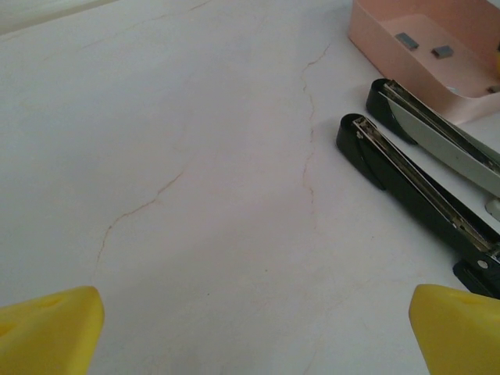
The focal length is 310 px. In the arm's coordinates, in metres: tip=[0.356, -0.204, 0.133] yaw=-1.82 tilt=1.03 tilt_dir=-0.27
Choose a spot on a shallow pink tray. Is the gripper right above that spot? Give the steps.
Shallow pink tray: at (402, 69)
Spot straight below the gripper: (249, 345)
Error right in the picture ≈ 0.150 m
Error up in the picture ≈ 0.235 m
Picture right, in the arm's axes = (cos(yaw), sin(yaw)) = (cos(-1.82), sin(-1.82)) = (-0.247, -0.969)
Picture up, in the arm's axes = (-sin(yaw), cos(yaw)) = (0.969, -0.247)
Move = error right × picture right + error up × picture up = 0.150 × (-0.247, -0.969) + 0.235 × (0.969, -0.247) = (0.191, -0.203) m
New position = tip + move = (0.356, -0.204) + (0.191, -0.203) = (0.547, -0.407) m
Length of the move = √(0.191² + (-0.203)²) = 0.279 m
Lined up (within 0.02 m)? 0.279 ≥ 0.02, so no
